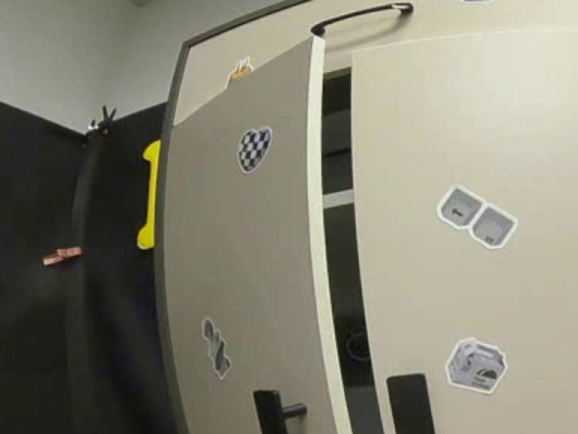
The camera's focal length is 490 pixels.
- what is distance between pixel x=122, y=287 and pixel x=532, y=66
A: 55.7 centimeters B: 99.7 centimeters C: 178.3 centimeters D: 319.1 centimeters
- B
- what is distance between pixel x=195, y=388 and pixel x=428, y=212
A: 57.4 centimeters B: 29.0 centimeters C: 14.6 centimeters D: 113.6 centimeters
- B
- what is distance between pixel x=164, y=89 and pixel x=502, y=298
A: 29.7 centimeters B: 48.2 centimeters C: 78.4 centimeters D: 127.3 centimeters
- D
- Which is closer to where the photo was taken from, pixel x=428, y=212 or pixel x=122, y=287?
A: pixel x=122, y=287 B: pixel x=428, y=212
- B
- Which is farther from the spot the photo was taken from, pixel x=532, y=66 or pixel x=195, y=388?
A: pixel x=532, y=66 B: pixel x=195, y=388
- B
